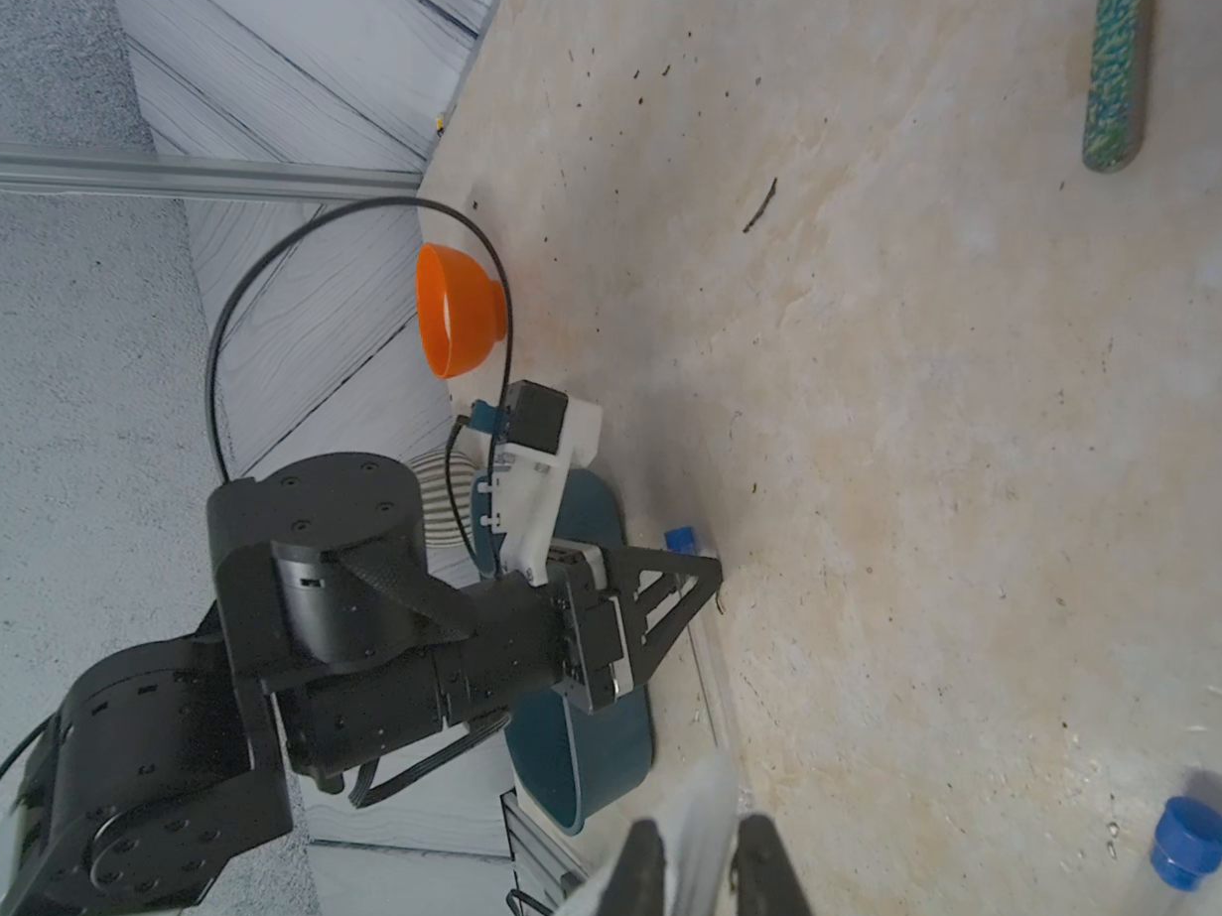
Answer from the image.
**What's your best estimate of how long the blue cap at (1194, 838) is (cm)? Return JSON.**
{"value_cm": 2.4}

**Work out how far the orange bowl is from the camera's viewpoint. Answer in cm. Return JSON.**
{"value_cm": 54.2}

